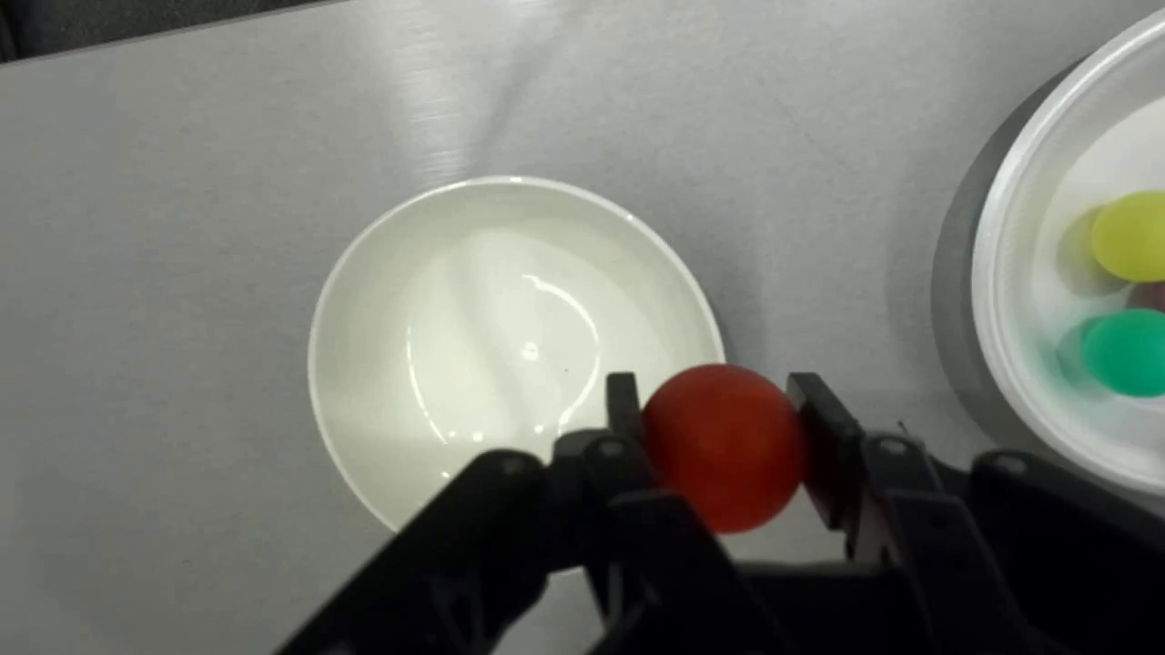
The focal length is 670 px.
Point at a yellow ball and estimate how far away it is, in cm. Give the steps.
Pixel: (1130, 221)
Edge pixels: (1128, 196), (1128, 279)
Size in pixels = 279 − 196 = 83 px
Actual size ≈ 3.6 cm
Distance from the camera = focal length × actual size ÷ size in pixels = 670 × 3.6 ÷ 83 = 29.1 cm
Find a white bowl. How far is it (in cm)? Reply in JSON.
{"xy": [507, 292], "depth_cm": 33.2}
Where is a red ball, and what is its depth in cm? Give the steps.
Pixel: (722, 424)
Edge pixels: (666, 382), (787, 500)
Size in pixels = √((787 − 666)² + (500 − 382)²) = 169 px
Actual size ≈ 3.8 cm
Distance from the camera = focal length × actual size ÷ size in pixels = 670 × 3.8 ÷ 169 = 15.1 cm
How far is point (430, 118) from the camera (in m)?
0.330
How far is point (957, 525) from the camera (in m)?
0.096
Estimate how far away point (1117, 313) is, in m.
0.314
